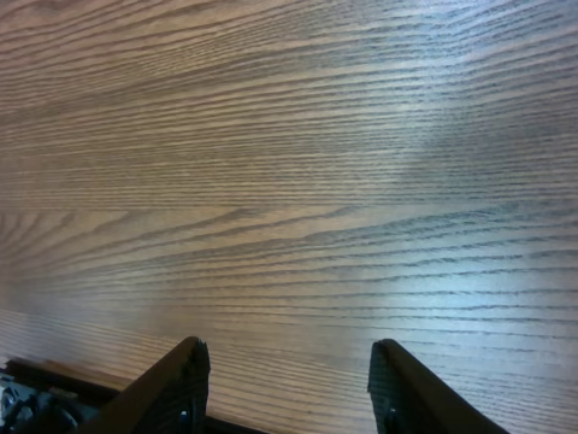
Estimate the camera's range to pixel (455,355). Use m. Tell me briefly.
The estimated depth of pixel (455,355) from the camera is 0.232 m.
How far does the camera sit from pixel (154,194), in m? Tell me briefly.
Seen from the camera, pixel (154,194) lies at a depth of 0.291 m.
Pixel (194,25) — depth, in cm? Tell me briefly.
Along the camera's viewing axis, pixel (194,25) is 22.8 cm out.
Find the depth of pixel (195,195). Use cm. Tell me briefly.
Seen from the camera, pixel (195,195) lies at a depth of 27.4 cm.
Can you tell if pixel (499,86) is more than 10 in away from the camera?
No
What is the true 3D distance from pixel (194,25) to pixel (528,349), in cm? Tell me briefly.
The real-world distance between pixel (194,25) and pixel (528,349) is approximately 26.2 cm.
